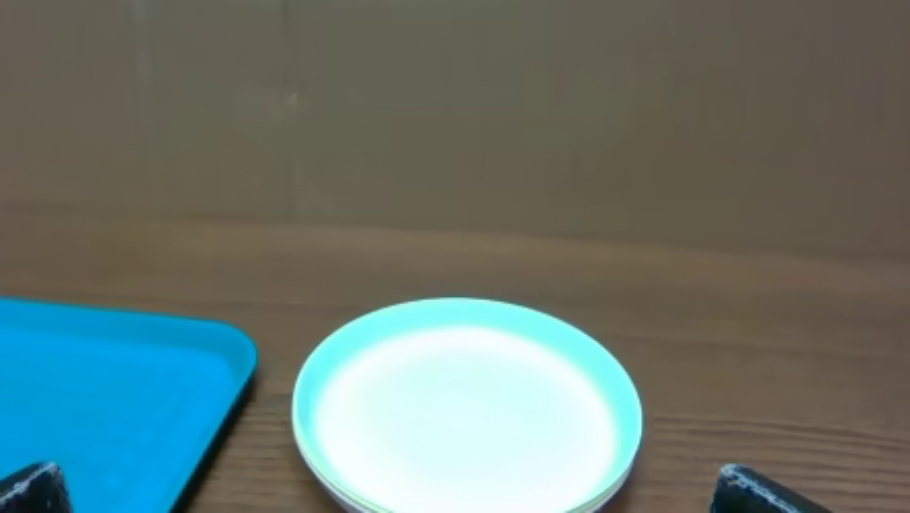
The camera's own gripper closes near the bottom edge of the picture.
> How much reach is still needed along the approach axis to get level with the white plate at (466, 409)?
The along-axis distance from the fingertips to the white plate at (466, 409) works out to 9.5 inches.
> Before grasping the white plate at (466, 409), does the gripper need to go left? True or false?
false
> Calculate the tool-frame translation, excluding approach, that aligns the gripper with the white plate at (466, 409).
Aligning the claw with the white plate at (466, 409) in the gripper's frame takes 1.8 inches to the right and 6.7 inches down.
